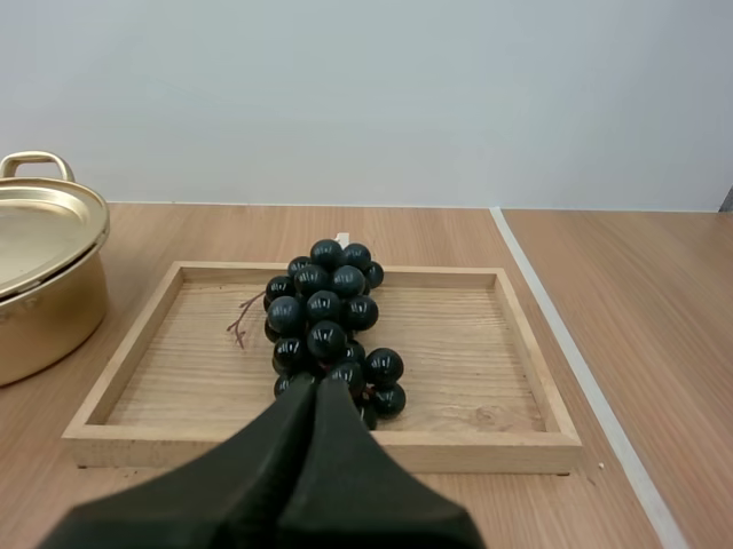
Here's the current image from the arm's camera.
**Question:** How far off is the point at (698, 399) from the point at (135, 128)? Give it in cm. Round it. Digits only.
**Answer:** 52

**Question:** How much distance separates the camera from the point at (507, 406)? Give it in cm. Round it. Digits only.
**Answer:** 26

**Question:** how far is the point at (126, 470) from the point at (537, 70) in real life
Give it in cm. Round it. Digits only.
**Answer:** 45

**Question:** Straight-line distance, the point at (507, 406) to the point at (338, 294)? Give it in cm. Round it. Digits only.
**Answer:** 12

